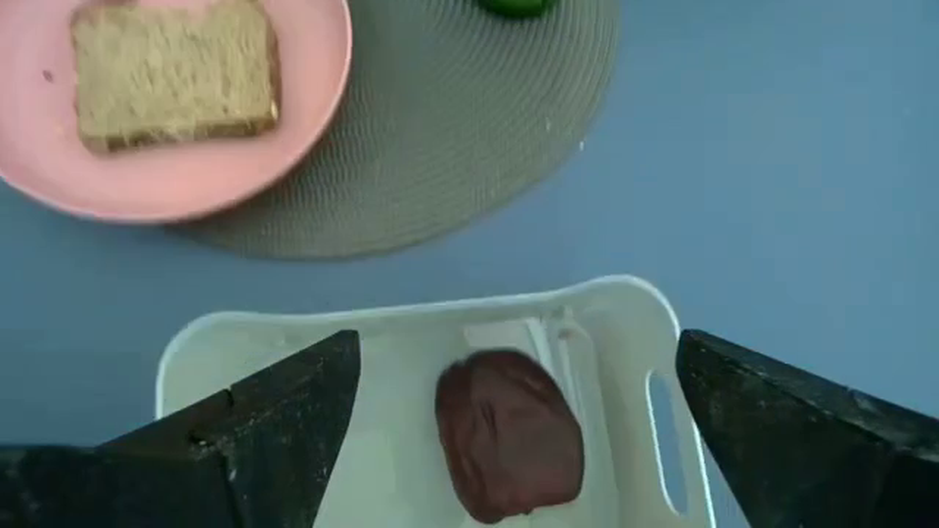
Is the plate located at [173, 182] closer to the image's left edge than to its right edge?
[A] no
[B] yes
[B]
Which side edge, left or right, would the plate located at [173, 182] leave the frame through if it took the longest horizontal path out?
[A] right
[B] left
[A]
